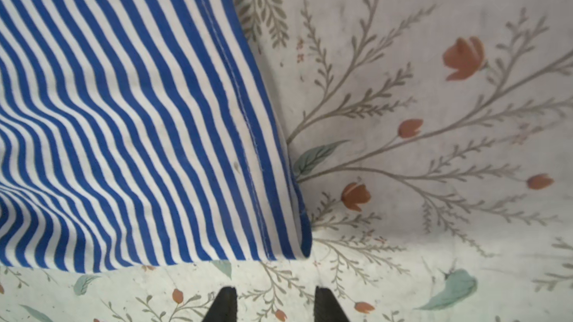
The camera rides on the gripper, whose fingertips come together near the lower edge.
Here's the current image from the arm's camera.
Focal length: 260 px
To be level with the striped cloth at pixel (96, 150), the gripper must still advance 0.048 m.
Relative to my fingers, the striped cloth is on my left.
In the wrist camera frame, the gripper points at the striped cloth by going up.
